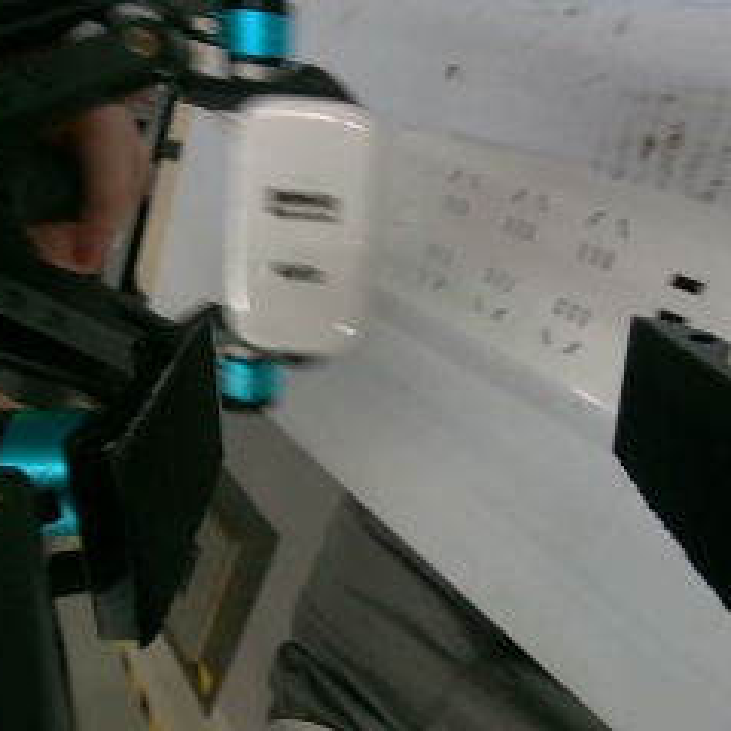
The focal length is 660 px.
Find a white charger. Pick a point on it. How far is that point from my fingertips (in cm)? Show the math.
Where the fingertips would meet: at (407, 403), depth ≈ 11.2 cm
White charger: at (309, 141), depth ≈ 12.8 cm
Forward = object depth - fingertip depth = 12.8 - 11.2 = 1.6 cm
Right of the fingertips ≈ -1.8 cm
Down from the fingertips ≈ -5.0 cm
Distance = √(forward² + right² + down²) = √(1.6² + (-1.8)² + (-5.0)²) = 5.5 cm
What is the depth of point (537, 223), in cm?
29.8
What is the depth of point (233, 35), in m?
0.15
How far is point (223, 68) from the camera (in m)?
0.14
